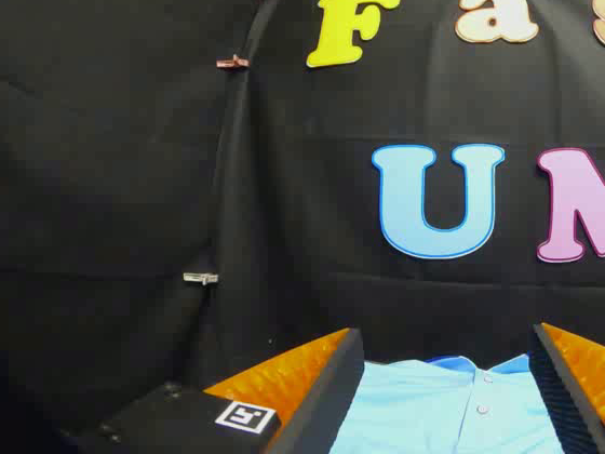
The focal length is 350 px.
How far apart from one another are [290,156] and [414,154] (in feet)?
1.228

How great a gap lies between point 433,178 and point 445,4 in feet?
2.032

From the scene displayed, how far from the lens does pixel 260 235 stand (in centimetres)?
109.3

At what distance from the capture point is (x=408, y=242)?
0.847 metres

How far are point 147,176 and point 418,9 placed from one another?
968 millimetres

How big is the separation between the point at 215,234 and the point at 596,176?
3.597ft

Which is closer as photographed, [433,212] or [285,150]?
[433,212]

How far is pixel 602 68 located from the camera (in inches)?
22.02

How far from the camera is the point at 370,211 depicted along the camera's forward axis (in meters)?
0.901

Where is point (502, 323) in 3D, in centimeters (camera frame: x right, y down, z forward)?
(45.0, 28.3, 72.1)

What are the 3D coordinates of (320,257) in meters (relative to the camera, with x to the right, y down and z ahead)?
(0.046, 0.096, 0.981)

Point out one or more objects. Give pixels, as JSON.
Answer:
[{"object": "light blue shirt", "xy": [452, 444]}]

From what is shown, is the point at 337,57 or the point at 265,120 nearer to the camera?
the point at 337,57

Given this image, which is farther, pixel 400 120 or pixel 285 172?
pixel 285 172

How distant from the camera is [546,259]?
2.187ft

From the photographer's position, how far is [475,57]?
2.446 feet

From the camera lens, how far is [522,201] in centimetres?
69.7

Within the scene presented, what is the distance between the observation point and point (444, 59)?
0.792 m
